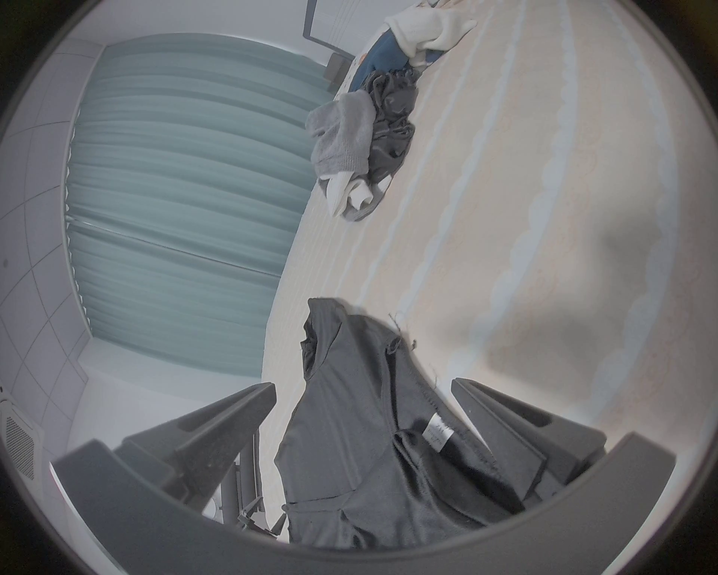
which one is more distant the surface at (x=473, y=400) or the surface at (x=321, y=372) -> the surface at (x=321, y=372)
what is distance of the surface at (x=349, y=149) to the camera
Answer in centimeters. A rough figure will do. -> 23 centimetres
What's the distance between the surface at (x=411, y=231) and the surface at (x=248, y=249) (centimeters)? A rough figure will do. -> 159 centimetres
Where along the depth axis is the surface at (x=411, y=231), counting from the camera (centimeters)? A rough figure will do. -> 20 centimetres
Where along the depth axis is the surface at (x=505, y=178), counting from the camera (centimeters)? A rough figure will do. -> 11 centimetres
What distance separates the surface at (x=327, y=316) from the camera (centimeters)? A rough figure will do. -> 32 centimetres
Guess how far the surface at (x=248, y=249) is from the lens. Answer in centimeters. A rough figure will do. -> 145 centimetres
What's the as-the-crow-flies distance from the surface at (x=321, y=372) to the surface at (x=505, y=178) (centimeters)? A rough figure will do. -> 34 centimetres
